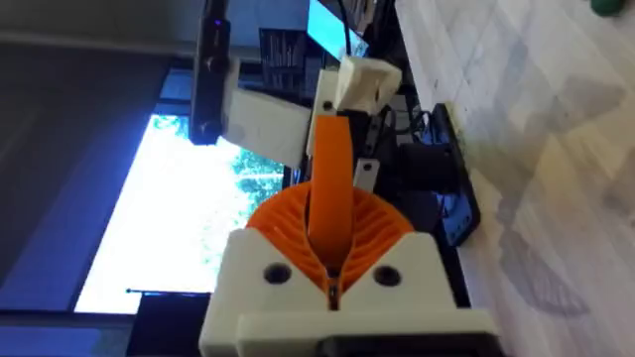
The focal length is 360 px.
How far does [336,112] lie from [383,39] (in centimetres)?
88.6

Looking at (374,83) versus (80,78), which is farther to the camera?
(80,78)

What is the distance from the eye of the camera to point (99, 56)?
3741mm

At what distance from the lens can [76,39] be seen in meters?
3.611

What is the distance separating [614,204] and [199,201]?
2.942m

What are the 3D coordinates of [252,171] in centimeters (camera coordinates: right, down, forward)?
(-61.1, -2.1, 320.3)

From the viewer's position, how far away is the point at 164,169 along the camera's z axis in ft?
10.005

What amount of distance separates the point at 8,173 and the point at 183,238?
4.670 ft

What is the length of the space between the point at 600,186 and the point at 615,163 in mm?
18

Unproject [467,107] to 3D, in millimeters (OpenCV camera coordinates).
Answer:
(175, -79, 434)

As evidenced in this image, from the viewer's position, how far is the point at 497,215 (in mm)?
356

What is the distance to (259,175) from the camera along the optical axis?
318.4 centimetres

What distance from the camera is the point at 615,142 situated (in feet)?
0.748

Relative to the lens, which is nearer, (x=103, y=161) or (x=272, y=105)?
(x=272, y=105)

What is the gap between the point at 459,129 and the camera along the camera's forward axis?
45.2 centimetres

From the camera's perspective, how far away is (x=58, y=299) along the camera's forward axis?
2233 millimetres

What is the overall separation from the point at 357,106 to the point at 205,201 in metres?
2.845

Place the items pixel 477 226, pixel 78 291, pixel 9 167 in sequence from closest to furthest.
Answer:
1. pixel 477 226
2. pixel 78 291
3. pixel 9 167

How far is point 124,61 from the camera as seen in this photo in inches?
147.89

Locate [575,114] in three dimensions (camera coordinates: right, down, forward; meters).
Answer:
(0.185, -0.043, 0.263)

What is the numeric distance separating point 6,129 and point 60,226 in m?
1.144

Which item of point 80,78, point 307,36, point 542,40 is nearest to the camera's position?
point 542,40

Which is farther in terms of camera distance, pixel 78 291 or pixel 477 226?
pixel 78 291
